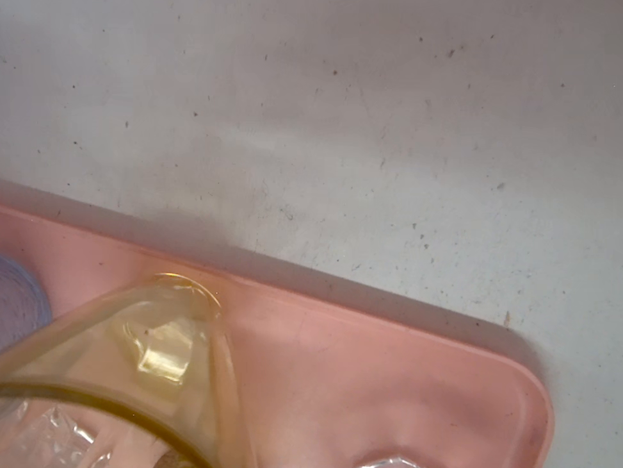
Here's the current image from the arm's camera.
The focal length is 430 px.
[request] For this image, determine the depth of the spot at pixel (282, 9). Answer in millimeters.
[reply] Around 209 millimeters.
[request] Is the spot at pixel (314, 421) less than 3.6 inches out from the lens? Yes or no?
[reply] No.
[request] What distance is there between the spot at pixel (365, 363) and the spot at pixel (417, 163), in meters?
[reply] Around 0.098 meters.
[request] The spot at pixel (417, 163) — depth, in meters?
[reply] Around 0.219 meters.
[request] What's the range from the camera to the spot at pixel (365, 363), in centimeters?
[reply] Around 22.6 centimeters.
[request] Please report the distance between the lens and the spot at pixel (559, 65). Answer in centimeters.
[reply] Around 21.7 centimeters.
